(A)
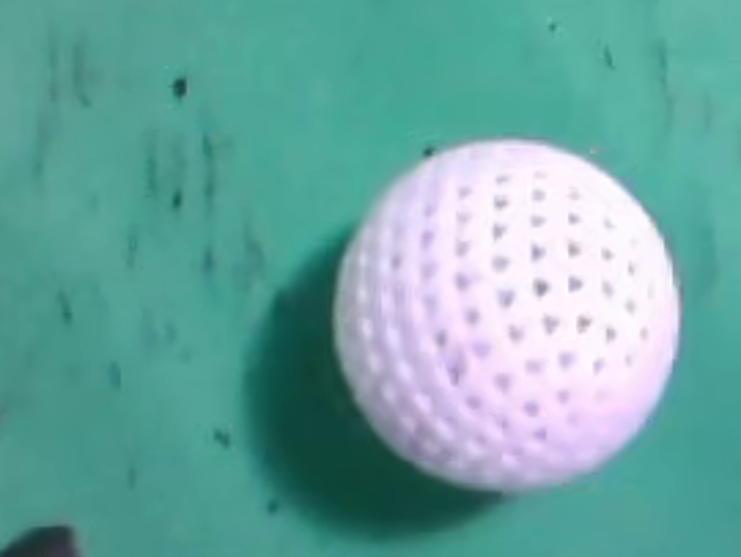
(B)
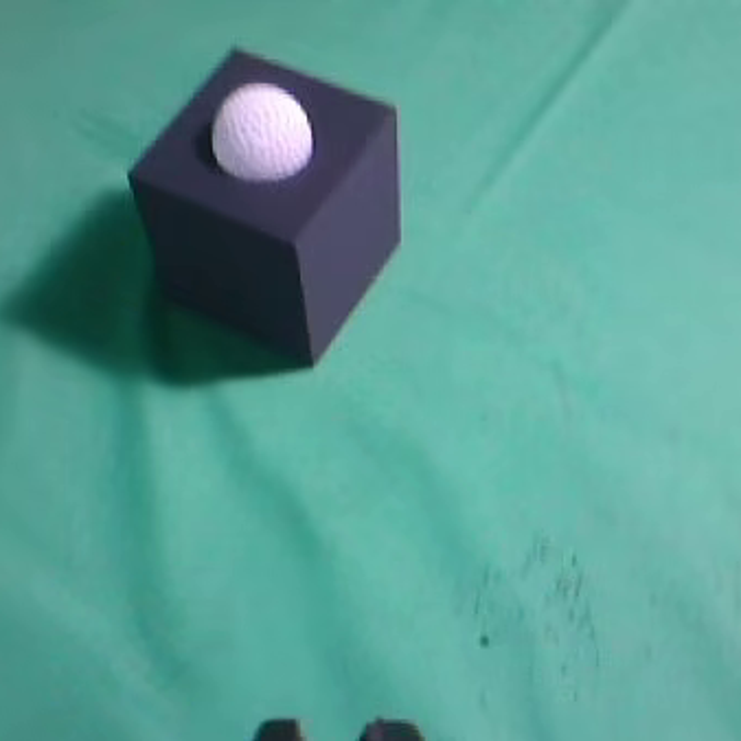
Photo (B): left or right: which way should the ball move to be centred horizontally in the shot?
right
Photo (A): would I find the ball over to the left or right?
right
